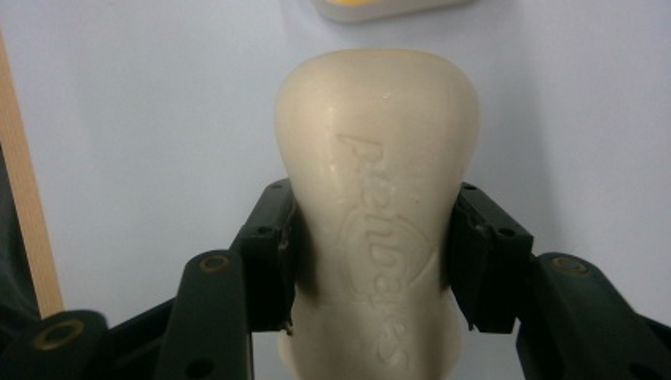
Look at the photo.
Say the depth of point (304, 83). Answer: about 72 millimeters
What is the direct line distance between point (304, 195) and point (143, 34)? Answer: about 161 millimeters
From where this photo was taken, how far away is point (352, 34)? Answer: about 175 millimeters
